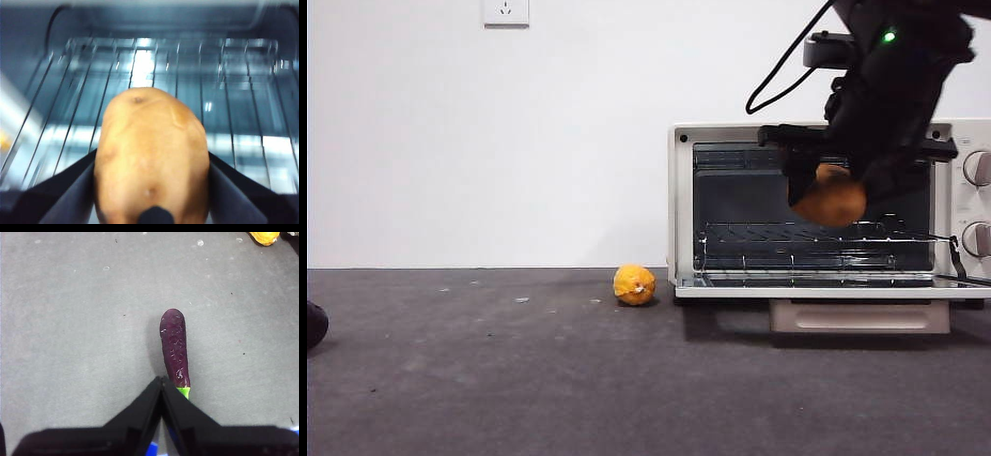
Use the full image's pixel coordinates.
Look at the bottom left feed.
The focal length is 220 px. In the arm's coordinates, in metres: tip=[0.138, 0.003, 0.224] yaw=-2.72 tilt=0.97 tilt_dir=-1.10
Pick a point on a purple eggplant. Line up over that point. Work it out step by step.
Purple eggplant: pixel (174, 345)
Where the gripper would land: (175, 452)
Offset right in the image ≈ 0.007 m
Offset up in the image ≈ 0.138 m
Image right, in the arm's axes = (cos(yaw), sin(yaw)) = (cos(-2.72), sin(-2.72)) = (-0.912, -0.409)
Image up, in the arm's axes = (-sin(yaw), cos(yaw)) = (0.409, -0.912)
Move = offset right × image right + offset up × image up = 0.007 × (-0.912, -0.409) + 0.138 × (0.409, -0.912) = (0.050, -0.129) m
Target = tip + move = (0.138, 0.003) + (0.050, -0.129) = (0.188, -0.126) m
Length of the move = √(0.050² + (-0.129)²) = 0.138 m
Lined up already (within 0.02 m)? 0.138 ≥ 0.02, so no
